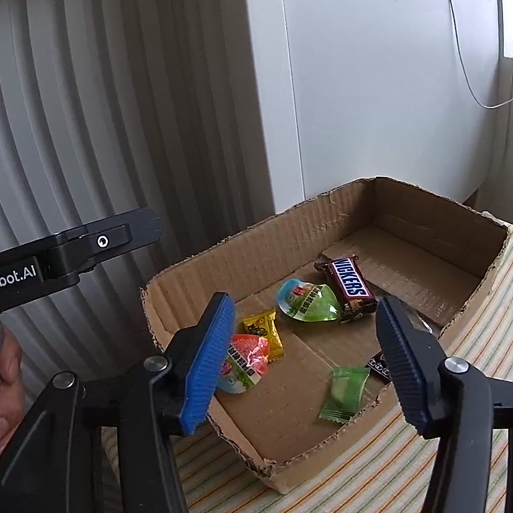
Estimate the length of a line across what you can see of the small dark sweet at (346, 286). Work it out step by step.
Physical size ≈ 2.6 cm
Opposite edges: (334, 293), (363, 278)
Size in pixels = √((363 − 334)² + (293 − 278)²) = 33 px
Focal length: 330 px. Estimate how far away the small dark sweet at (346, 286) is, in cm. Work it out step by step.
Distance from the camera = focal length × physical size ÷ size in pixels = 330 × 2.6 ÷ 33 = 26.0 cm
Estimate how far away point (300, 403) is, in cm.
18.7
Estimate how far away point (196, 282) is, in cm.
24.5
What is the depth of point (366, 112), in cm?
33.4
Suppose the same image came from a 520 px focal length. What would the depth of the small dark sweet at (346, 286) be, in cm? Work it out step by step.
Distance from the camera = focal length × physical size ÷ size in pixels = 520 × 2.6 ÷ 33 = 41.0 cm
